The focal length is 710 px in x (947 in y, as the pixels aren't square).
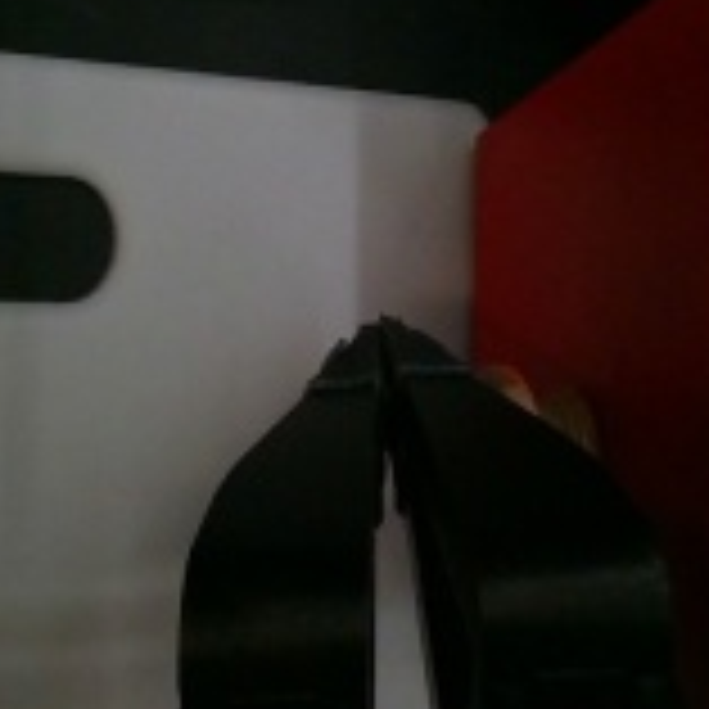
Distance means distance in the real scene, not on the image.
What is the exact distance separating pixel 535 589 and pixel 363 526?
1.9 cm

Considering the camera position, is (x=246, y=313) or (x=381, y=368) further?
(x=246, y=313)

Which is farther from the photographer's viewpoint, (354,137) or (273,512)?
(354,137)

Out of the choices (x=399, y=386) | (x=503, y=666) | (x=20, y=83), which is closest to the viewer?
(x=503, y=666)

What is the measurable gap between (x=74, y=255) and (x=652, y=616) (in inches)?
5.83

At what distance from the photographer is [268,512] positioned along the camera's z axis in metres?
0.082

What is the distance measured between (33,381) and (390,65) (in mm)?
115

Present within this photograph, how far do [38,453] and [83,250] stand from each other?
1.53 inches

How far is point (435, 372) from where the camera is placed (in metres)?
0.115

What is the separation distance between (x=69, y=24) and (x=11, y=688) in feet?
0.406

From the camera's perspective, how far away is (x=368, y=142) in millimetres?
195

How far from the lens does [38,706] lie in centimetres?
17.2

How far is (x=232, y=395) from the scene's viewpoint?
0.601 ft

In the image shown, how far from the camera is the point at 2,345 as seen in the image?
17.1 centimetres

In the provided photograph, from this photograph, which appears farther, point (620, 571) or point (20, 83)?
point (20, 83)

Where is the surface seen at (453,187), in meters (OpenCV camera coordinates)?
(0.028, -0.036, 0.201)

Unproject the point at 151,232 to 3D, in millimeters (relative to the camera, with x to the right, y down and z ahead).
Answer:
(-52, -24, 179)

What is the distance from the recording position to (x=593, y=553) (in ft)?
0.243

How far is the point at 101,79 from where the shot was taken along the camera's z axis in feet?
0.583

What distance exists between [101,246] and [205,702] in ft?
0.406

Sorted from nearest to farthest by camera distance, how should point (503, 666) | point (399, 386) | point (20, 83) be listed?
point (503, 666) < point (399, 386) < point (20, 83)

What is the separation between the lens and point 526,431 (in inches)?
3.78

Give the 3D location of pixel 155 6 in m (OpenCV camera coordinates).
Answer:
(-0.053, -0.070, 0.183)
